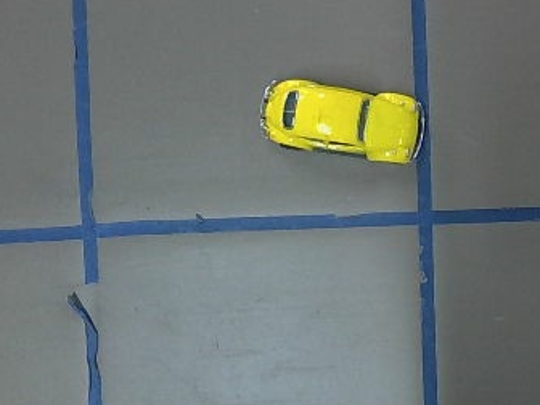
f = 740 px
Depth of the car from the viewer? around 0.50 meters
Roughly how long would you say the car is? around 0.11 meters
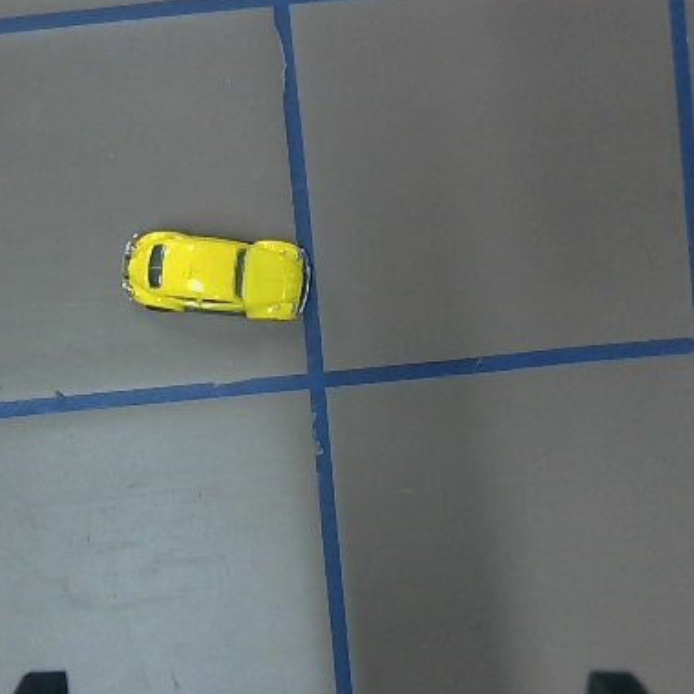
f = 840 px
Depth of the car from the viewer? around 0.50 meters
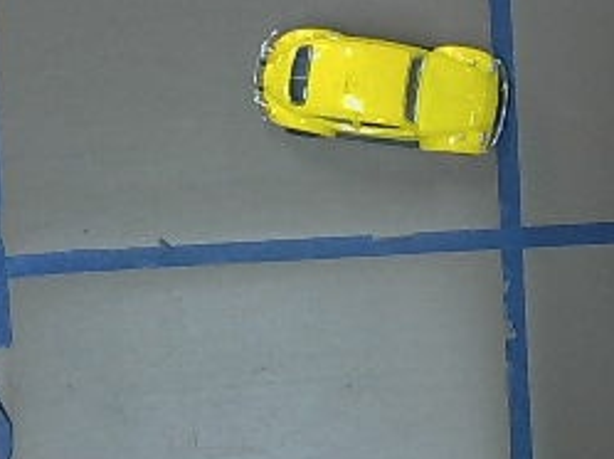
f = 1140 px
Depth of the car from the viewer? around 0.50 meters
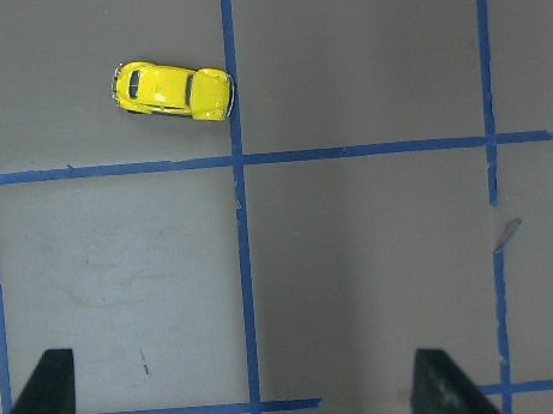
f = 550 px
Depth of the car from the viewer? around 0.50 meters
